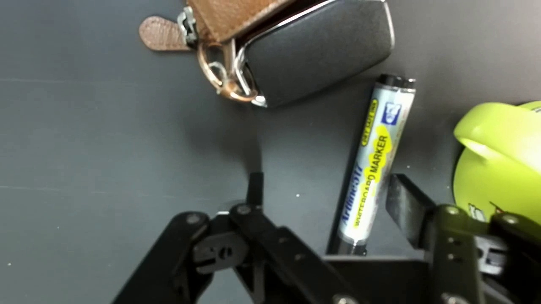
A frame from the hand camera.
I need the actual distance from pixel <329, 270> to pixel <406, 232>, not the on-screen one.
3.2 in.
What's the camera's distance to pixel <448, 94>?
6.5 in.
Give a pixel on the marker, and its distance along the optical axis in inches.
<374, 164>, 6.2 in
Is there a black key fob in this image?
Yes.
